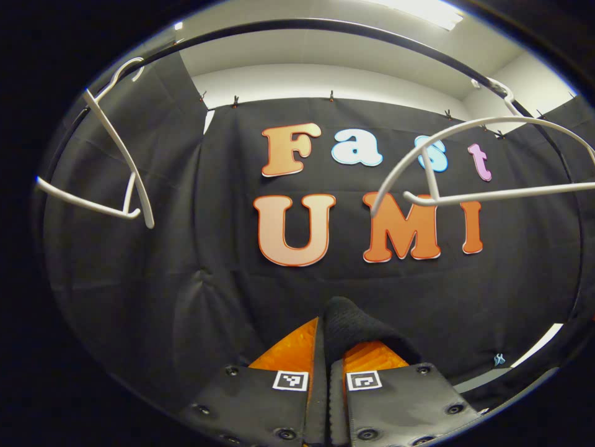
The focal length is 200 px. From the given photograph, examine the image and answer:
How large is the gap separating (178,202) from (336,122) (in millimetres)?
763

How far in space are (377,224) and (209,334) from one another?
0.798 meters

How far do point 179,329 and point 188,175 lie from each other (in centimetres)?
66.6

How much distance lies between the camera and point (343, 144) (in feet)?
2.419

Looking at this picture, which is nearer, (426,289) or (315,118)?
(426,289)

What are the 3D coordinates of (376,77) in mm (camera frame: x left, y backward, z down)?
(-696, -1344, -1661)

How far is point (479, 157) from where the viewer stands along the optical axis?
0.605 meters

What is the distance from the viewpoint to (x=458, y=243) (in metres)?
0.587

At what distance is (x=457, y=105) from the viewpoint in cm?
125.1

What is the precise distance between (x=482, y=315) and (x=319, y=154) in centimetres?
111.2

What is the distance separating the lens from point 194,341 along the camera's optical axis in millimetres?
536

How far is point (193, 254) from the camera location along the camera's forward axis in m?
0.679

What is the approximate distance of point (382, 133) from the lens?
0.744 m

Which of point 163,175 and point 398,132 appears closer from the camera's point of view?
point 163,175

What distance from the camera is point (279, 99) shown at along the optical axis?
86.6cm

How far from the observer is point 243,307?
72.3 centimetres

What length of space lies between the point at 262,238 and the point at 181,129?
638mm

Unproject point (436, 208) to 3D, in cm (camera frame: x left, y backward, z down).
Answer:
(-52.5, -62.3, -6.7)

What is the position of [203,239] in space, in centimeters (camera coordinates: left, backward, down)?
(36.9, -71.1, 7.0)

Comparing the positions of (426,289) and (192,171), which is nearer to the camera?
(426,289)

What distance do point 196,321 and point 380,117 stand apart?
128.7cm
